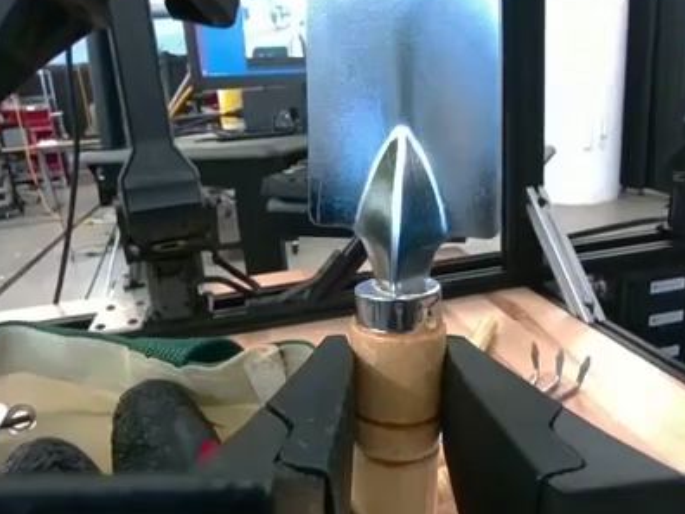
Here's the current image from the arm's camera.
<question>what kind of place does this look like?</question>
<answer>a workshop or robotics lab</answer>
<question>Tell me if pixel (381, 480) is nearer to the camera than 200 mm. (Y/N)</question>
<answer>Y</answer>
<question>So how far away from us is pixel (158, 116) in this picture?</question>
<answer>Maybe 506 mm.</answer>
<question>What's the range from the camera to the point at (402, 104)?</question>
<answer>Approximately 90 mm.</answer>
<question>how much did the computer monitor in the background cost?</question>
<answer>i can't tell its price from the photo.</answer>
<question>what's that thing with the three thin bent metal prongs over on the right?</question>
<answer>it looks like the prongs of a small hand rake or cultivator.</answer>
